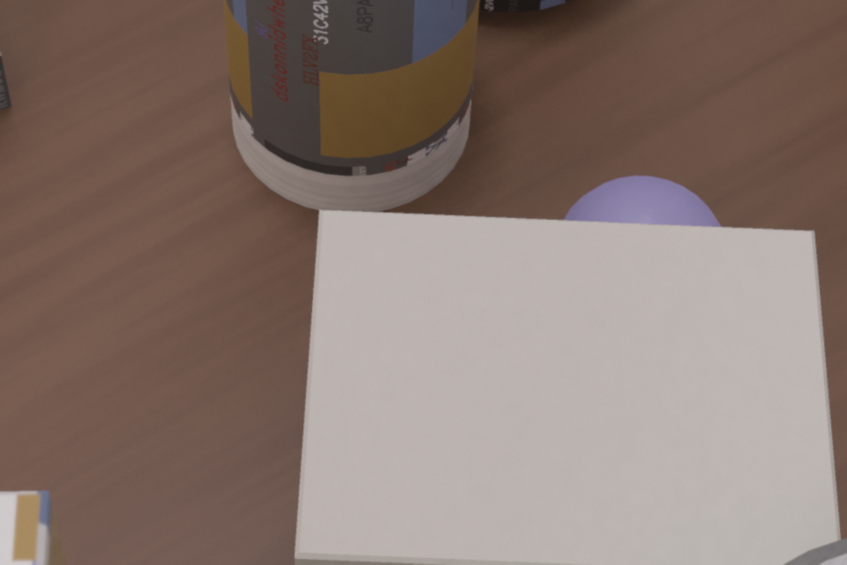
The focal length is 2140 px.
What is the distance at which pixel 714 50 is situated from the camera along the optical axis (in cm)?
53.5

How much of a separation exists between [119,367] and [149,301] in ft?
0.061

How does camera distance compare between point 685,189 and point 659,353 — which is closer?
point 659,353

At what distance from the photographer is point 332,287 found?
40.8 centimetres

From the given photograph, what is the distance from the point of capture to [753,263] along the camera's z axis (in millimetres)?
414

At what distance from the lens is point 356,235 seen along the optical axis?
415 millimetres

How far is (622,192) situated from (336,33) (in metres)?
0.071

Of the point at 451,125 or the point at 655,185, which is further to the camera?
the point at 451,125

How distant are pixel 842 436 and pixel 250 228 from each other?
0.472ft

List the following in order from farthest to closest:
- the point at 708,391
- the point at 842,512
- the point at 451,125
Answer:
the point at 451,125, the point at 842,512, the point at 708,391

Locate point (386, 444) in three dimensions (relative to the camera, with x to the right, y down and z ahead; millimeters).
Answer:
(-7, 29, 390)

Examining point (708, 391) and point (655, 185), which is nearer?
point (708, 391)

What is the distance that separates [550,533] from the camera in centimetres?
38.1

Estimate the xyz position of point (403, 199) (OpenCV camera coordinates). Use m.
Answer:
(-0.005, -0.019, 0.505)

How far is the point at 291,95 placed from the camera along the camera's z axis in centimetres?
47.2

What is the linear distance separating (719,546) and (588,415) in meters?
0.035

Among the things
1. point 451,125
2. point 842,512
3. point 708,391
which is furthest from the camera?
point 451,125

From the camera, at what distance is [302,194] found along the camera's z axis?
501 mm

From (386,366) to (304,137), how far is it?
9.9 cm

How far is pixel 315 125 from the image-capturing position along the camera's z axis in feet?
1.567

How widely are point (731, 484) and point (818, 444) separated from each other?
0.019m

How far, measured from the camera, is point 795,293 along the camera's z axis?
1.347ft

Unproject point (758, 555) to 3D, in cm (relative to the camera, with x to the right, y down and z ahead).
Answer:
(5.9, 4.8, 37.9)
